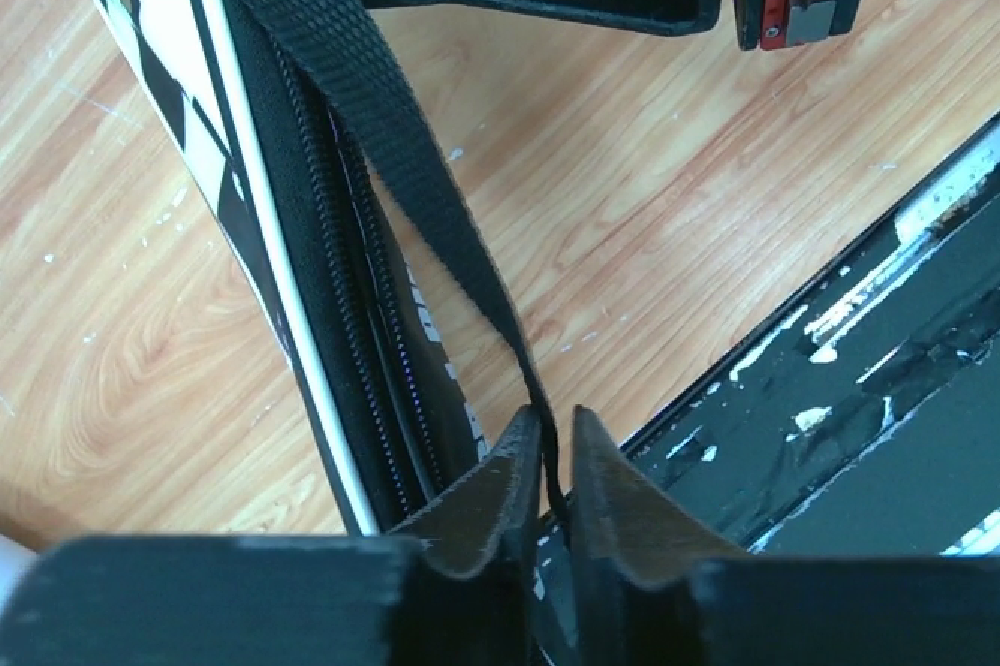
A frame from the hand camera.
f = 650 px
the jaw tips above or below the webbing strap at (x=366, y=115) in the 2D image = below
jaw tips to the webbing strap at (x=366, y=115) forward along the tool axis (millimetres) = 19
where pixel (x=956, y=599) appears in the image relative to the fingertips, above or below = below
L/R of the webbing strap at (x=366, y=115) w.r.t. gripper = left
